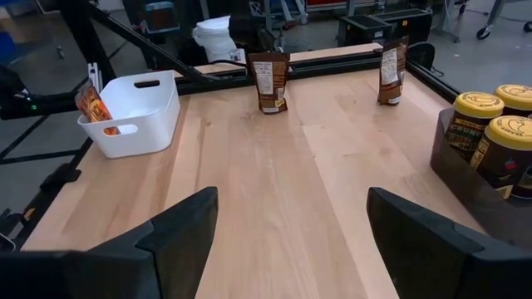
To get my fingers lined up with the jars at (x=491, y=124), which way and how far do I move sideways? Something like 23.1 cm to the right.
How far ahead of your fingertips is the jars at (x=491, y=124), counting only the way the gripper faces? 18.4 cm more.
